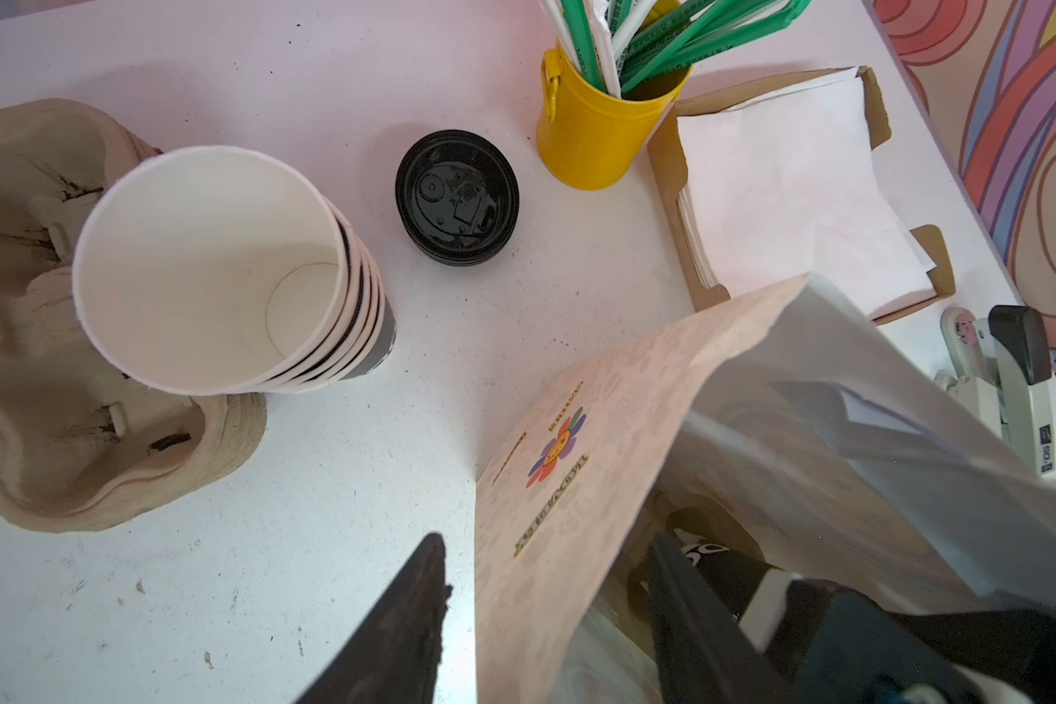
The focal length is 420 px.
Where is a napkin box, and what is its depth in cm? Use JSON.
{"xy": [665, 152], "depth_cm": 36.7}
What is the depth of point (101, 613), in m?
0.272
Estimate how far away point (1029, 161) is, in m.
0.454
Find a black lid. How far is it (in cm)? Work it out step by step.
Location: (458, 185)
Opposite edges: (395, 197), (518, 197)
Size in the image = 518 - 395 = 123 px
Actual size ≈ 9.1 cm
Depth = focal length × actual size / size in the image = 420 × 9.1 / 123 = 31.1 cm
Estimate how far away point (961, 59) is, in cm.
47.5
